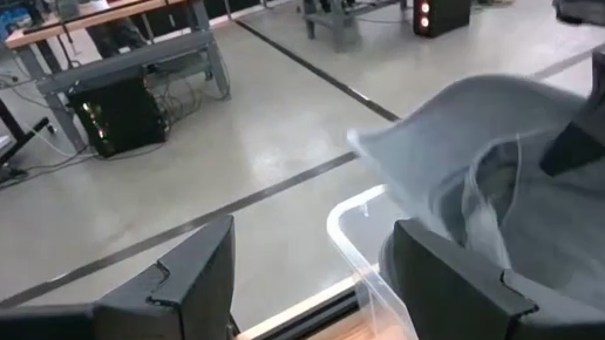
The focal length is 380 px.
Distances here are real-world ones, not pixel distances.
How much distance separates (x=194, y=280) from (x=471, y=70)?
10.726 feet

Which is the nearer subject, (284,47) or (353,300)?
(353,300)

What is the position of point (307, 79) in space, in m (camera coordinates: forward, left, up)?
(3.266, -0.042, 0.778)

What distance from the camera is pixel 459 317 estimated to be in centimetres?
7.5

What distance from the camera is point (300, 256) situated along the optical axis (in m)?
1.70

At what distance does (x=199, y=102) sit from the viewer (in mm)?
3209

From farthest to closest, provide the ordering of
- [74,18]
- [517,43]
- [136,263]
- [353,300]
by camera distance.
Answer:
[517,43] > [74,18] > [136,263] > [353,300]

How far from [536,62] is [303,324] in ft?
10.47

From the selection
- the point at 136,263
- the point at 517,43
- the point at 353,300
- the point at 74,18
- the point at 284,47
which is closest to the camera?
the point at 353,300

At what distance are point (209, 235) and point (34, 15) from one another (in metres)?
3.11

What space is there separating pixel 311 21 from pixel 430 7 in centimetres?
123.5

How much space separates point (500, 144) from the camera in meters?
0.28

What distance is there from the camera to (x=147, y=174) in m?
2.46

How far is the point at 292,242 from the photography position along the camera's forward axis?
5.834ft

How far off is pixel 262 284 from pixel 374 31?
3209 mm

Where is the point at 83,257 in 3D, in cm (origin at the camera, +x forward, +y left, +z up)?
(191.6, 113.1, -45.2)

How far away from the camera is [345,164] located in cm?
220.2

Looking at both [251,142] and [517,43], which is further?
[517,43]

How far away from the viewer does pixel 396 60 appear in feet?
10.84

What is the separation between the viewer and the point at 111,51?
2.77m

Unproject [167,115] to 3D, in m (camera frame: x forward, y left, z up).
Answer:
(3.063, 1.104, 0.443)

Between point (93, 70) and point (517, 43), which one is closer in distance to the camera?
point (93, 70)

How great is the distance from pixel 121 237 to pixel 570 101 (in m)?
2.12
